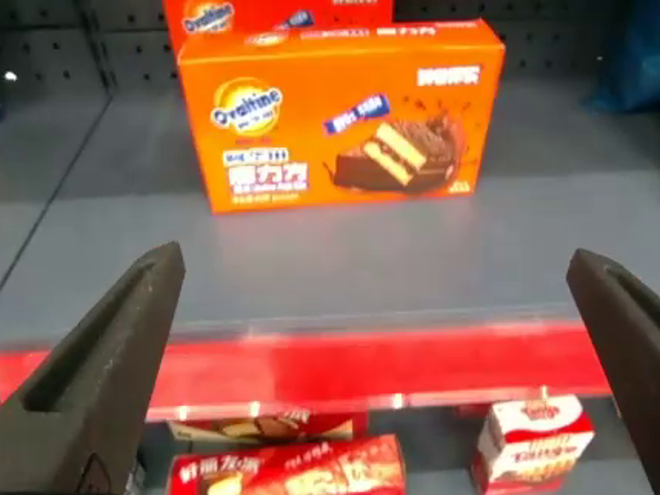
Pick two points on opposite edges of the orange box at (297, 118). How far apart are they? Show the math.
Real span: about 16.6 cm
Edge pixels: (191, 125), (491, 108)
Span in pixels = sqrt((491 - 191)^2 + (125 - 108)^2) = 300 px
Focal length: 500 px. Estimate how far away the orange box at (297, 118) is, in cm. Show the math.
Distance from the camera = focal length * real span / span in pixels = 500 * 16.6 / 300 = 27.7 cm
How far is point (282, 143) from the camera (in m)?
0.29
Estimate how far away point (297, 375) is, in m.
0.26
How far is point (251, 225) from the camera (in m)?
0.31
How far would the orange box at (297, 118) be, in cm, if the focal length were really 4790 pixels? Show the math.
Distance from the camera = focal length * real span / span in pixels = 4790 * 16.6 / 300 = 265.0 cm
